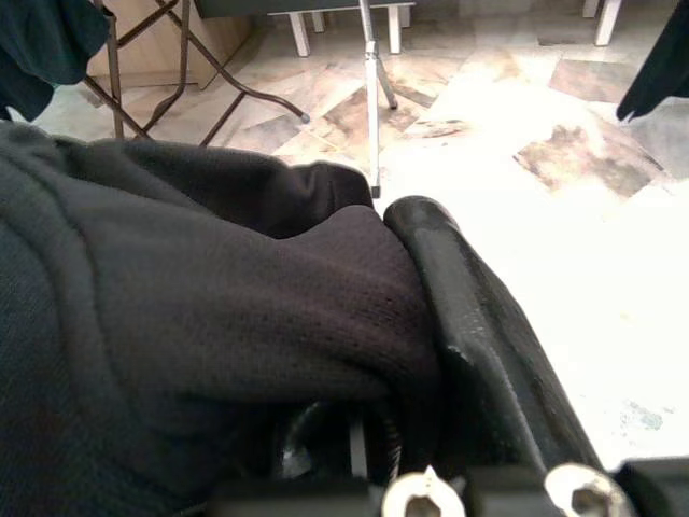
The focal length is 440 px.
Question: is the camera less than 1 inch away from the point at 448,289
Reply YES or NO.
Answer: NO

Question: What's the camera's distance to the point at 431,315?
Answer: It's about 2.4 inches away.

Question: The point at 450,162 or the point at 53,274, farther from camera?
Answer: It would be the point at 450,162.

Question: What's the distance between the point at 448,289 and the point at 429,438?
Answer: That's roughly 0.9 inches.

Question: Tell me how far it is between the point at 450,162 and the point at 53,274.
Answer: The distance is about 47.6 inches.

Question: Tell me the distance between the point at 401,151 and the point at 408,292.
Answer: Estimated: 49.4 inches.

